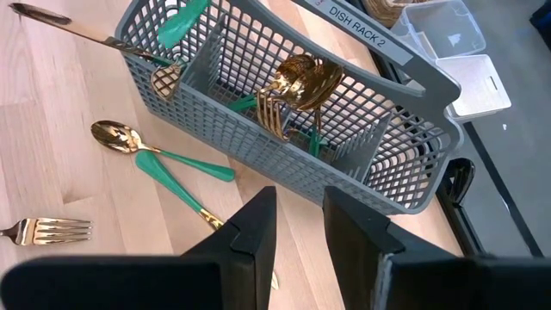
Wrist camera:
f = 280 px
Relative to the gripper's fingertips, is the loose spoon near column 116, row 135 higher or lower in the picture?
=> higher
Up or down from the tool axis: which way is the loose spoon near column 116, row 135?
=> down
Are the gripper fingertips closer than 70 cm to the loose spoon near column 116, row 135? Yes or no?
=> yes
